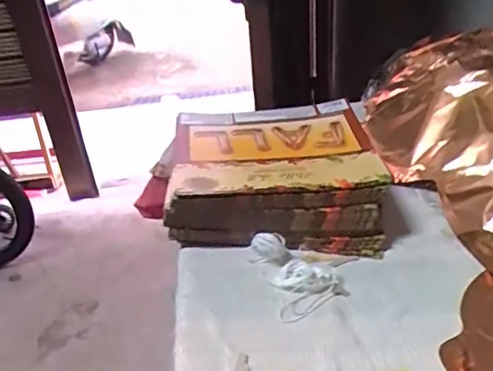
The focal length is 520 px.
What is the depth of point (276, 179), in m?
0.507
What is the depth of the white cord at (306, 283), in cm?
45.8
